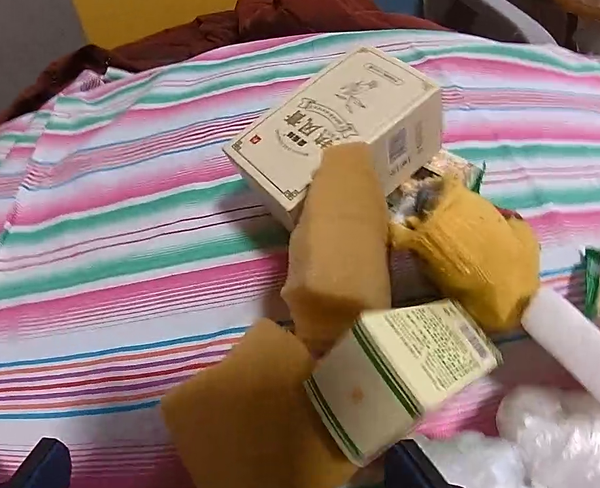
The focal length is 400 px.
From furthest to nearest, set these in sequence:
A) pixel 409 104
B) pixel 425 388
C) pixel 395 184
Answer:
1. pixel 395 184
2. pixel 409 104
3. pixel 425 388

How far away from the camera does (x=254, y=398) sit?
12.2cm

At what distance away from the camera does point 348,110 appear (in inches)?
6.88

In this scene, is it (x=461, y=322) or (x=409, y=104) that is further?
(x=409, y=104)

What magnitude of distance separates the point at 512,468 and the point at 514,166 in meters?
0.201

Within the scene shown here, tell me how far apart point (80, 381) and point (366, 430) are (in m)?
0.142

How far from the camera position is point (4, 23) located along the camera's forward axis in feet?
2.242

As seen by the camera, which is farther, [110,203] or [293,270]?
[110,203]

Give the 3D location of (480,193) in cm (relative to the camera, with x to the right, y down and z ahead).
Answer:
(11.0, -3.4, 22.6)

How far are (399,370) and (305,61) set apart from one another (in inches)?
12.37

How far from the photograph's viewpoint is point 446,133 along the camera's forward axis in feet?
0.862

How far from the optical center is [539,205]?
21.9cm

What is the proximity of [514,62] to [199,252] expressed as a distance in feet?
1.163

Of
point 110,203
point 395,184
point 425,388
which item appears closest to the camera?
point 425,388

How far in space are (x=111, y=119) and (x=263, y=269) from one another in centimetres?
22.3

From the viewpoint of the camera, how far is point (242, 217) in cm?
22.4

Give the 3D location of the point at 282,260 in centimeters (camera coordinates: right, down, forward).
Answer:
(-0.9, 0.8, 20.3)

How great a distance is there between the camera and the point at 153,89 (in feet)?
1.072

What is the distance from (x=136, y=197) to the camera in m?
0.245

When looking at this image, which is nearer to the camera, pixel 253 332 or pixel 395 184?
pixel 253 332

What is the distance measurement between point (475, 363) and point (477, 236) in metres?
0.044

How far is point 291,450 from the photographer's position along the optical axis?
0.366 ft

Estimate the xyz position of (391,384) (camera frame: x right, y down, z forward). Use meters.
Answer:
(0.024, 0.033, 0.094)
